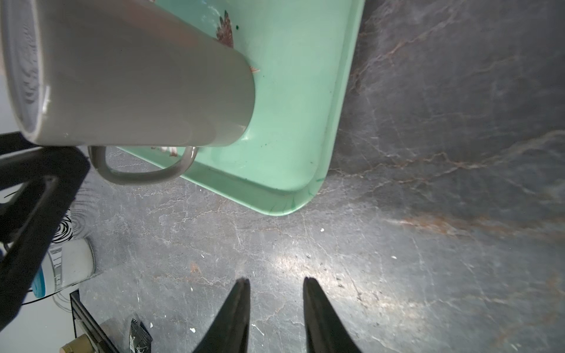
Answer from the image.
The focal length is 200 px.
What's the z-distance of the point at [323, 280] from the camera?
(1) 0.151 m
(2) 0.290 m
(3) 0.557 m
(1)
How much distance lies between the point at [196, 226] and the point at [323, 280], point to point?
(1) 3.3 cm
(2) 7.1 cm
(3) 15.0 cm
(3)
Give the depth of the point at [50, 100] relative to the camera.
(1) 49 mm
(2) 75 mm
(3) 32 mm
(2)
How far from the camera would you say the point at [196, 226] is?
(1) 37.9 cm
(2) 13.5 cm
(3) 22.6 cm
(3)
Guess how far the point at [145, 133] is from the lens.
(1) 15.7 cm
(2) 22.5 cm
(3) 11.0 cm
(3)
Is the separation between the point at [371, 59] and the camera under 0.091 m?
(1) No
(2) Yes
(1)
